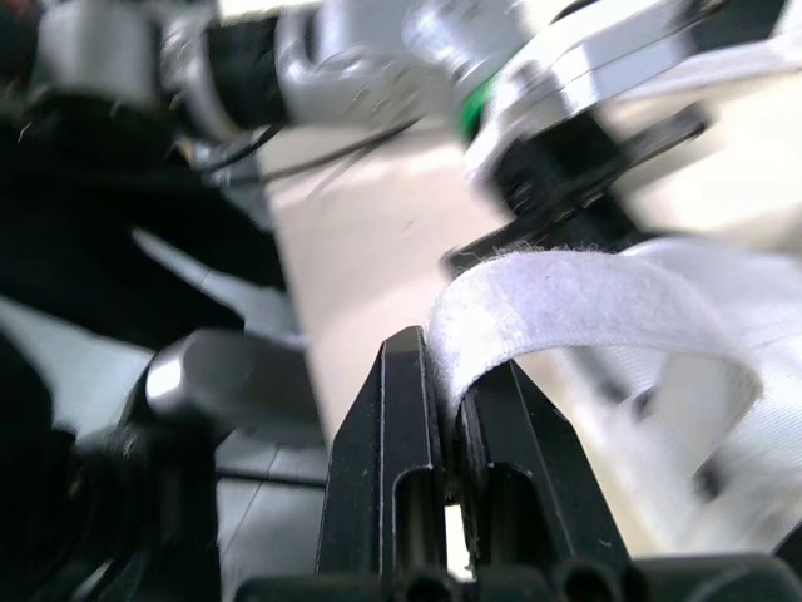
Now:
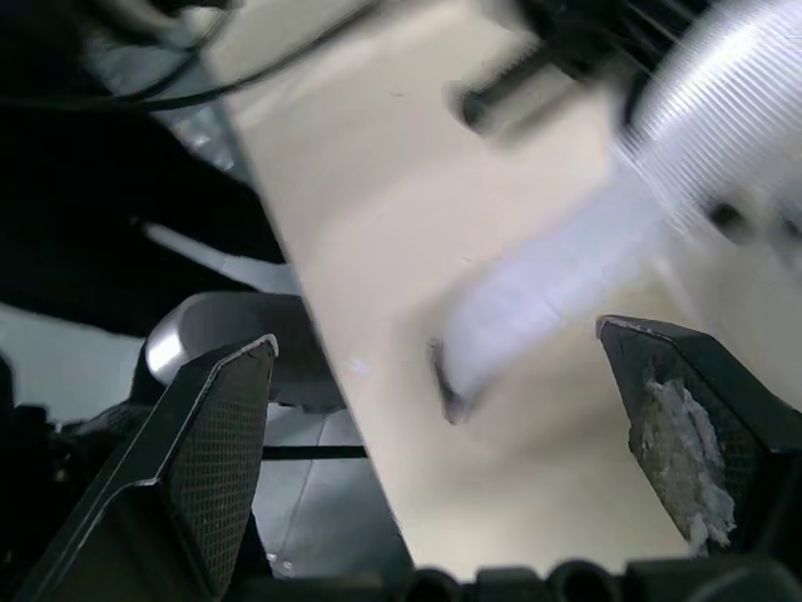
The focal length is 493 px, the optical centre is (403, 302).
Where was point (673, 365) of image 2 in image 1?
on the gripper
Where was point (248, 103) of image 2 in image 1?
[288, 188]
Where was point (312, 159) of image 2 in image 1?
[333, 253]
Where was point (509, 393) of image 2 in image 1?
hidden
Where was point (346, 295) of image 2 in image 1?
[348, 372]
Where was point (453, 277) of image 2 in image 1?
hidden
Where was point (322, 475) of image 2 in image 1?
[267, 502]
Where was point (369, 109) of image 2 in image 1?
[384, 222]
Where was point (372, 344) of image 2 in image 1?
hidden
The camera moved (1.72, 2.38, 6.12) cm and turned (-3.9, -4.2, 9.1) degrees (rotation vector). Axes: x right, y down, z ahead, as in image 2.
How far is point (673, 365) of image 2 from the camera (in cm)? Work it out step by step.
In image 1: it moves with the camera, so can't triangulate
Estimated depth ≈ 7.5 cm
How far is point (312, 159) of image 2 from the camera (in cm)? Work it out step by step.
In image 1: (333, 253)
Lens distortion: small
With the camera's turn undone = (333, 253) rotated by (3.9, 4.2, -9.1) degrees = (359, 228)
Shift in y = 228 - 159 = 69 px
Pixels from centre = 228 - 302 = -74 px
Depth = (focal length * move down - pixels from centre * move ahead) / shift = (493 * 2.38 - (-74) * 6.12) / 69 = (1173.34 - (-452.88)) / 69 = 1626.22 / 69 = 23.6 cm
